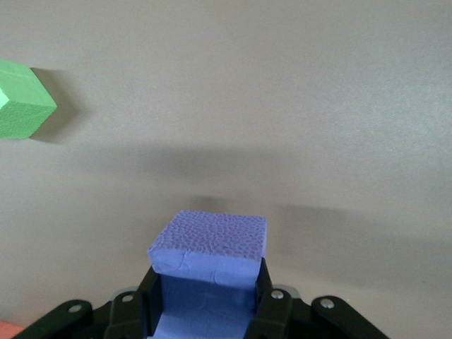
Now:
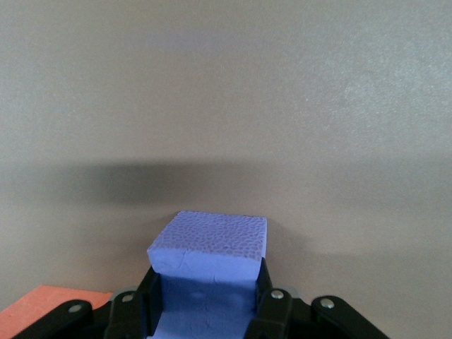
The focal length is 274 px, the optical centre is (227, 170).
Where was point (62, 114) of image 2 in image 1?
[15, 229]
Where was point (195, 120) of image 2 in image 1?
[80, 246]
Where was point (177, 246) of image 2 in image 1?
moved
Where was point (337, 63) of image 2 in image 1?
[146, 231]
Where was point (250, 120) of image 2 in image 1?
[106, 251]
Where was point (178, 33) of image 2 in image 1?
[72, 201]
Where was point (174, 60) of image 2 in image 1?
[71, 214]
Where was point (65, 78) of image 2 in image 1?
[17, 211]
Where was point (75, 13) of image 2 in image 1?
[24, 181]
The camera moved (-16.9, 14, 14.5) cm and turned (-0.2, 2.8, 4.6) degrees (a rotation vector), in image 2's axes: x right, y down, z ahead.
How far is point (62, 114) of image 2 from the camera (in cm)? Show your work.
In image 1: (15, 229)
Lens distortion: small
With the camera's turn undone = (15, 229) rotated by (0.2, -2.8, -4.6) degrees = (-1, 248)
Disparity in y = 248 − 114 = 134 px
Pixels from centre = 248 − 170 = 78 px
Depth = (focal length × move down − pixels from centre × move ahead) / disparity = (274 × 14 − 78 × 14.5) / 134 = (3836 − 1131) / 134 = 2705 / 134 = 20.2 cm
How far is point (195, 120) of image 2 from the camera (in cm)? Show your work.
In image 1: (80, 246)
Lens distortion: small
With the camera's turn undone = (80, 246) rotated by (0.2, -2.8, -4.6) degrees = (69, 259)
Disparity in y = 259 − 120 = 139 px
Pixels from centre = 259 − 170 = 89 px
Depth = (focal length × move down − pixels from centre × move ahead) / disparity = (274 × 14 − 89 × 14.5) / 139 = (3836 − 1290.5) / 139 = 2545.5 / 139 = 18.3 cm
